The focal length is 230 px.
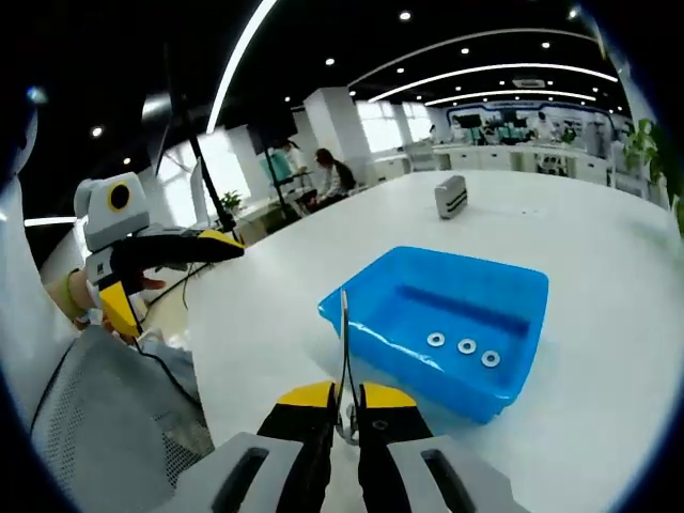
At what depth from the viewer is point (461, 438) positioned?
103 mm

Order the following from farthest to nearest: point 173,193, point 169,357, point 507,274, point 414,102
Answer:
point 414,102
point 173,193
point 169,357
point 507,274

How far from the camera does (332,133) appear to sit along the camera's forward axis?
3.478 meters

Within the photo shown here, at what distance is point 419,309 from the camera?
22.2 cm

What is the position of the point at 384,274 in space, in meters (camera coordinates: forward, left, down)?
(0.236, -0.042, 0.000)

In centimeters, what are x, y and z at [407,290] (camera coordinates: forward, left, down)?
(25.0, -7.2, 1.8)

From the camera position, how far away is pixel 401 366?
14.3 cm

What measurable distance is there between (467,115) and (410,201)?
5.132m

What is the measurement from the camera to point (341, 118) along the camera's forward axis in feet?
11.198

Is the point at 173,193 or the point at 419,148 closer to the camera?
the point at 419,148

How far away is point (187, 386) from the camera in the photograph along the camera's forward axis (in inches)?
7.74

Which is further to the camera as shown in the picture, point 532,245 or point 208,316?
point 208,316

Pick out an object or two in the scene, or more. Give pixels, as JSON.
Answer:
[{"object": "thin tweezers", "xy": [343, 331]}]

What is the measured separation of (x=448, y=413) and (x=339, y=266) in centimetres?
27.9

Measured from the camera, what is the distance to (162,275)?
3176 millimetres

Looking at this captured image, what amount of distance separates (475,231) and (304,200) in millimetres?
2170

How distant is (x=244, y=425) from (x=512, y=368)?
0.227 m

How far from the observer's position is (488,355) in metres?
0.144
